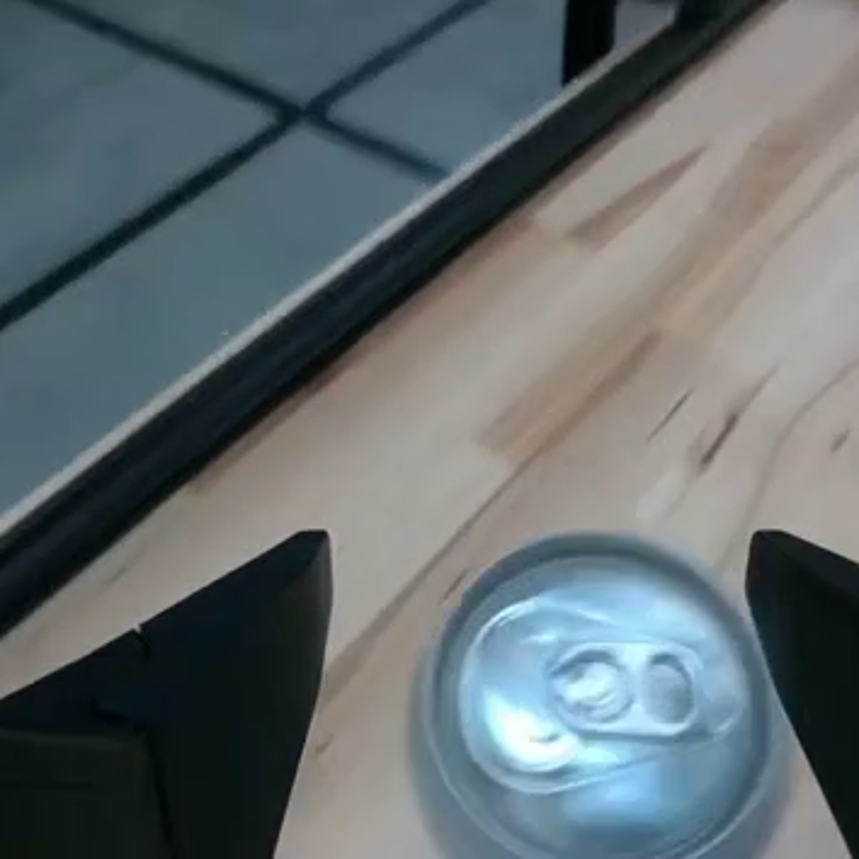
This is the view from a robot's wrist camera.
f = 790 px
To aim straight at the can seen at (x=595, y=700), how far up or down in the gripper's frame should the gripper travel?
0.027 m down

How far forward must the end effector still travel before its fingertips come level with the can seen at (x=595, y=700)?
0.006 m

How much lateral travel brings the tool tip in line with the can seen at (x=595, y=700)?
0.010 m to the right

